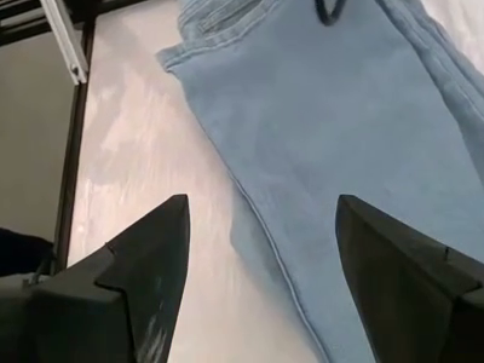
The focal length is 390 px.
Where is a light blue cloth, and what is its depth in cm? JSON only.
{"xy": [347, 108], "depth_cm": 37.2}
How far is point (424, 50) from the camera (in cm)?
36.5
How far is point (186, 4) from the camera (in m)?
0.457
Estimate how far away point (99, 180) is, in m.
0.452
